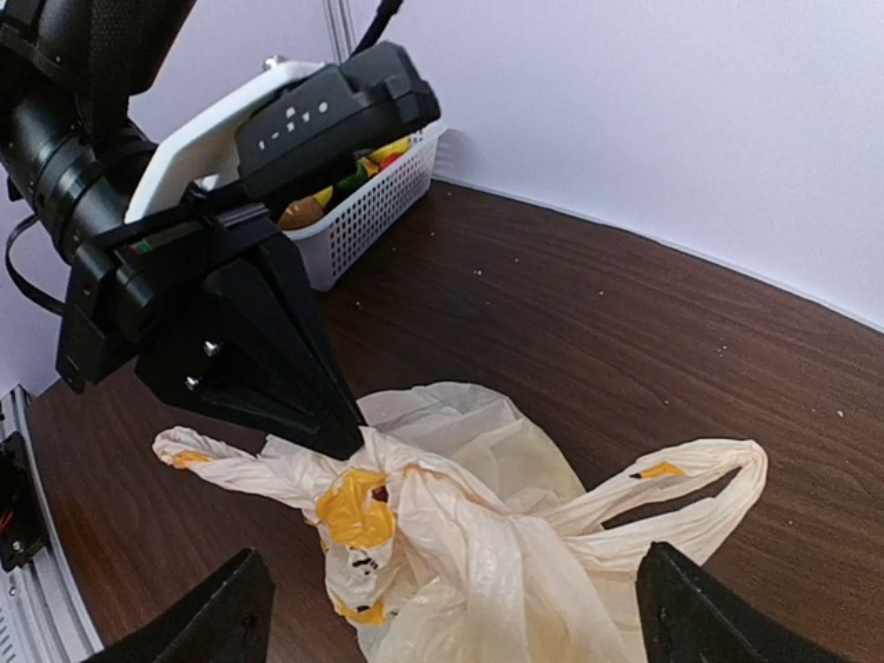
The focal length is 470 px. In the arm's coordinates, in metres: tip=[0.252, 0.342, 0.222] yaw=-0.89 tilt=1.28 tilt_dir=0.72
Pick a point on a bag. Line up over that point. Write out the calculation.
Bag: pixel (467, 546)
Going straight down, the gripper lands at: (473, 622)
Gap right in the image ~ -0.001 m
Gap up in the image ~ 0.021 m
Image right, in the arm's axes = (cos(yaw), sin(yaw)) = (cos(-0.89), sin(-0.89)) = (0.629, -0.777)
Image up, in the arm's axes = (-sin(yaw), cos(yaw)) = (0.777, 0.629)
Move = gap right * image right + gap up * image up = -0.001 * (0.629, -0.777) + 0.021 * (0.777, 0.629) = (0.016, 0.014) m
Target = tip + move = (0.252, 0.342) + (0.016, 0.014) = (0.268, 0.356) m
Length of the move = sqrt(0.016**2 + 0.014**2) = 0.021 m
Lined up before the move (within 0.02 m)? 0.021 >= 0.02, so no
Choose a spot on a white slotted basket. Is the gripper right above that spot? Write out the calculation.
White slotted basket: pixel (336, 241)
Going straight down, the gripper lands at: (473, 622)
Gap right in the image ~ -0.143 m
Gap up in the image ~ 0.403 m
Image right, in the arm's axes = (cos(yaw), sin(yaw)) = (cos(-0.89), sin(-0.89)) = (0.629, -0.777)
Image up, in the arm's axes = (-sin(yaw), cos(yaw)) = (0.777, 0.629)
Move = gap right * image right + gap up * image up = -0.143 * (0.629, -0.777) + 0.403 * (0.777, 0.629) = (0.223, 0.365) m
Target = tip + move = (0.252, 0.342) + (0.223, 0.365) = (0.475, 0.707) m
Length of the move = sqrt(0.223**2 + 0.365**2) = 0.428 m
Lined up (within 0.02 m)? 0.428 >= 0.02, so no
